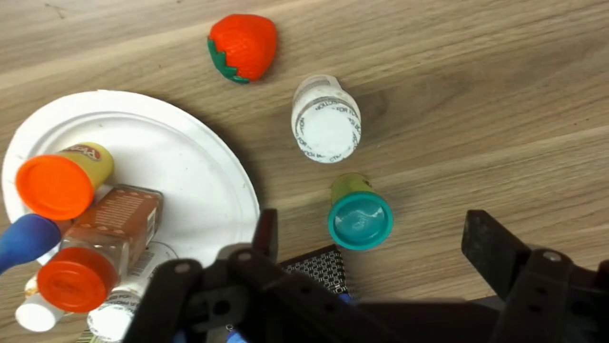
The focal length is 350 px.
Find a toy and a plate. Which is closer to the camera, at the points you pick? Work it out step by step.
Toy: at (248, 45), depth ≈ 23.1 cm
Plate: at (192, 174), depth ≈ 30.9 cm
Comparison: 23.1 < 30.9
Closer to the camera: toy
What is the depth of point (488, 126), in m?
0.298
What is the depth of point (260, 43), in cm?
23.5
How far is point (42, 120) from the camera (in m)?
0.270
